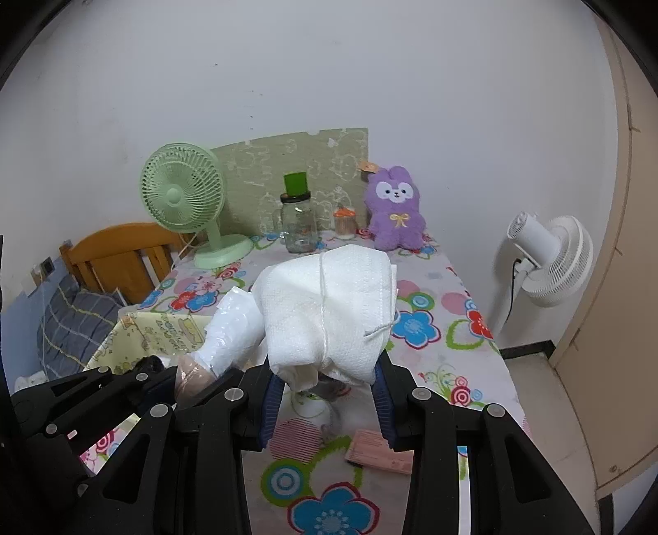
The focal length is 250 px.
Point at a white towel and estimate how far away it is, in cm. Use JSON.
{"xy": [327, 307], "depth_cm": 10.1}
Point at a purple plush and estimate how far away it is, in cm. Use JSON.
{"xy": [391, 194], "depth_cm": 56.3}
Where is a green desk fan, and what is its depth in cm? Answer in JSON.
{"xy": [181, 184], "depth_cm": 43.8}
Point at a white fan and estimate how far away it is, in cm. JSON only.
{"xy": [545, 270], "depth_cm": 51.2}
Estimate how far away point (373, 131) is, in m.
0.565
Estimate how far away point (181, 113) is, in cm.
53.1
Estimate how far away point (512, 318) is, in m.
0.891
